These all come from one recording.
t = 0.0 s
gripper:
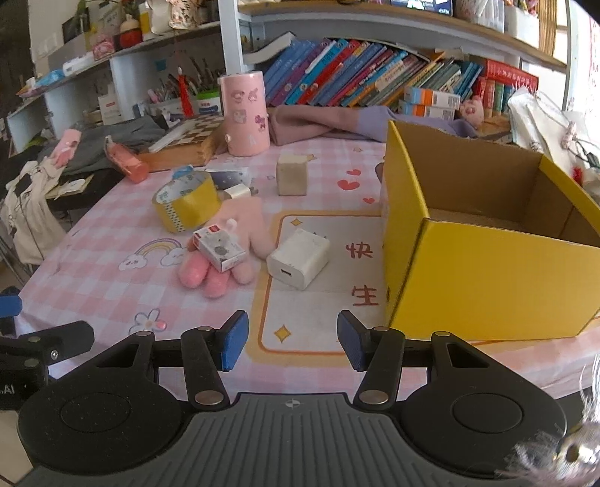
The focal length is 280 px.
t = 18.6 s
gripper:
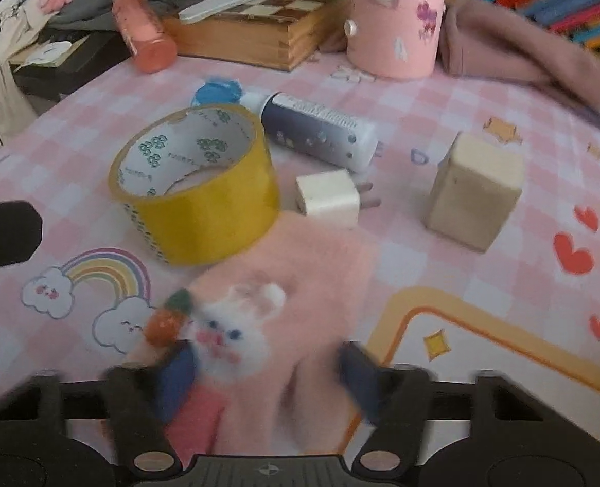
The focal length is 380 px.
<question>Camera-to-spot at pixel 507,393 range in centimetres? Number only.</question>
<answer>7.3</answer>
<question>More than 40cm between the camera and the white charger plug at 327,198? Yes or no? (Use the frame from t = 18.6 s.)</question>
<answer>No</answer>
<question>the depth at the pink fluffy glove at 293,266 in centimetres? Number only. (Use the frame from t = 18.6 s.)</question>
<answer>17.3</answer>
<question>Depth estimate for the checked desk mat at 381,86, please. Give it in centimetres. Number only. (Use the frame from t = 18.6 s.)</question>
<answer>30.9</answer>
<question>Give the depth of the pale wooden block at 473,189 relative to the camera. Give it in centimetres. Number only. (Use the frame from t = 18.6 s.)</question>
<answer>17.5</answer>
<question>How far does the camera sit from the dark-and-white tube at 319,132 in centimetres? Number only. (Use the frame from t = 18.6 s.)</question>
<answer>22.3</answer>
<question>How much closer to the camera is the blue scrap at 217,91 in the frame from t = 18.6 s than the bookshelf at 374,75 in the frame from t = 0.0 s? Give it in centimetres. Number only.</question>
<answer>35.9</answer>
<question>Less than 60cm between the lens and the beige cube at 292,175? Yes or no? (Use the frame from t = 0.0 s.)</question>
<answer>Yes</answer>
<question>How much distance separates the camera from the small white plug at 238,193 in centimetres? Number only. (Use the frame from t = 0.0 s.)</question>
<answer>35.7</answer>
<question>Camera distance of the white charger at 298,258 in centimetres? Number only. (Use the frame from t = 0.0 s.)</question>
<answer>25.5</answer>
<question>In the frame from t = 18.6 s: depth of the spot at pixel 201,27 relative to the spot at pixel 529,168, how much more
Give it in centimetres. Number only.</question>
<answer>6.3</answer>
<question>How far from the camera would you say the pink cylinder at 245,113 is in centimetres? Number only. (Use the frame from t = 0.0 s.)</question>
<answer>46.1</answer>
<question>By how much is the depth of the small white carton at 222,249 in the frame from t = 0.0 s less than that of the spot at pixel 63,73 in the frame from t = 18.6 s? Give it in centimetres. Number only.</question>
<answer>8.2</answer>
